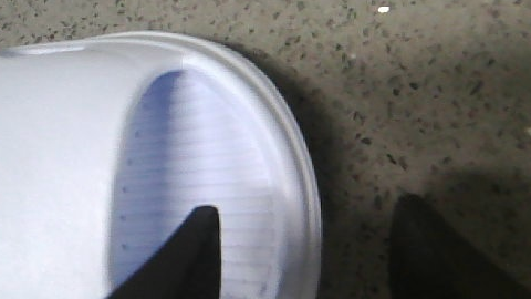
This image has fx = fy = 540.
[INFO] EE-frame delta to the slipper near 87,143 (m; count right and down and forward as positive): -0.056, -0.010, 0.027
